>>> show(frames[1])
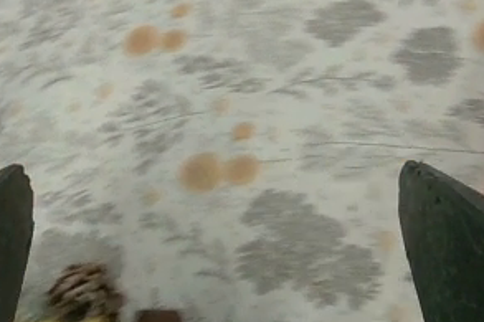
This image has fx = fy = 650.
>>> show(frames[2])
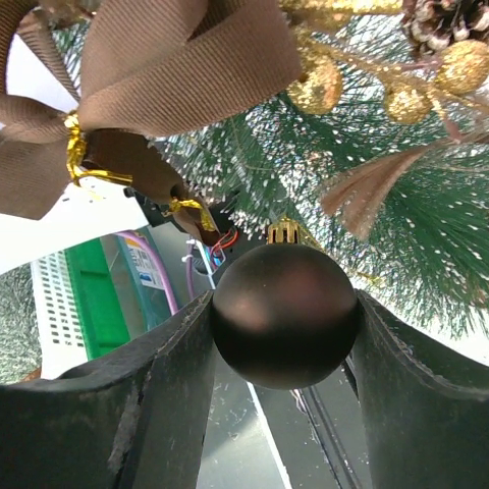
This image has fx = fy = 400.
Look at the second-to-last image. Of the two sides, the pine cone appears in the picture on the left.
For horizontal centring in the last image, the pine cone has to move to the left.
